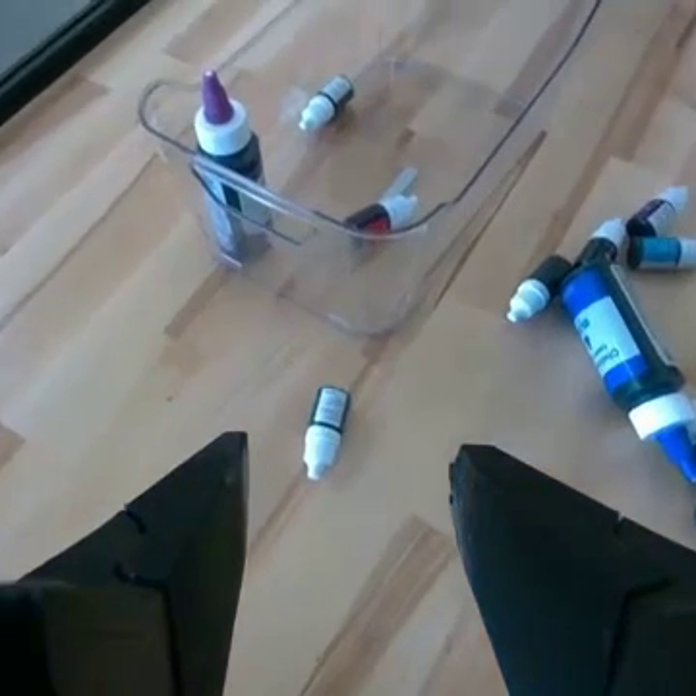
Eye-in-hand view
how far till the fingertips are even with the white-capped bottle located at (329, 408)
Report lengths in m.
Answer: Approximately 0.200 m
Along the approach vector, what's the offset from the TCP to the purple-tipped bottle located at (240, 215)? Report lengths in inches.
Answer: Approximately 9.3 in
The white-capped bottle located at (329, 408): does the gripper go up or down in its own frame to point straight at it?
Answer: Down
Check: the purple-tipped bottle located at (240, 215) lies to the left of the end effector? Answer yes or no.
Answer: Yes
